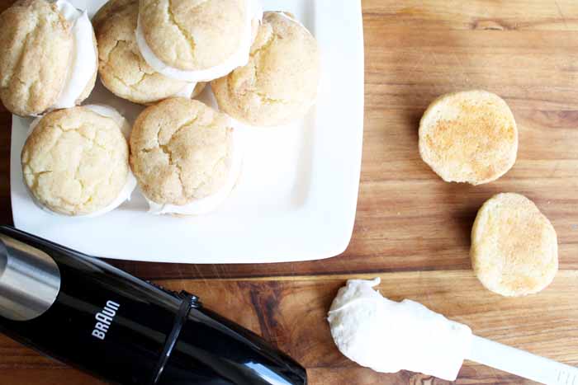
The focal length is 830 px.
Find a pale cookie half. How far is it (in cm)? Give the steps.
Pixel: (273, 75)
Endpoints: (242, 121), (305, 28)
Apparent span = √((305 - 242)² + (121 - 28)²) = 112 px
Actual span ≈ 6.5 cm
Distance = focal length × actual span / apparent span = 830 × 6.5 / 112 = 48.2 cm
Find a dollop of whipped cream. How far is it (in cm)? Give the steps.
Pixel: (395, 332)
Endpoints: (329, 311), (465, 357)
Apparent span = √((465 - 329)² + (357 - 311)²) = 144 px
Actual span ≈ 8.8 cm
Distance = focal length × actual span / apparent span = 830 × 8.8 / 144 = 50.7 cm
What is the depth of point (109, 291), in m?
0.449
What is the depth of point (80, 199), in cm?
46.5
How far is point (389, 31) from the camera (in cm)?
54.5
